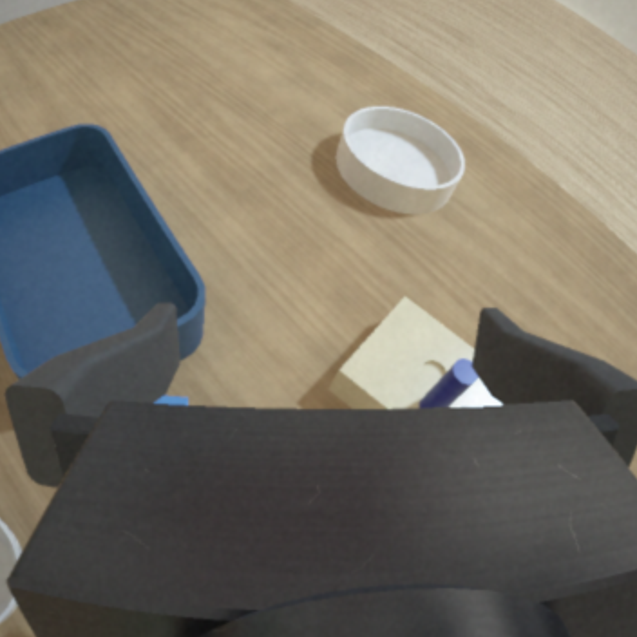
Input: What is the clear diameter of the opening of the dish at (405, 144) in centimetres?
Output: about 12.6 cm
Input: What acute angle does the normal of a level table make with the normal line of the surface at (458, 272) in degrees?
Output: about 0 degrees
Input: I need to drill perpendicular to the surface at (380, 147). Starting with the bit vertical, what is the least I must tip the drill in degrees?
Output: about 0 degrees
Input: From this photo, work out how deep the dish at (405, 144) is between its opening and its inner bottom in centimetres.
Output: about 2.9 cm
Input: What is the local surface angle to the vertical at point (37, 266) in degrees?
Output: about 90 degrees
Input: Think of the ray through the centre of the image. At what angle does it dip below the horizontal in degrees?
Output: about 55 degrees
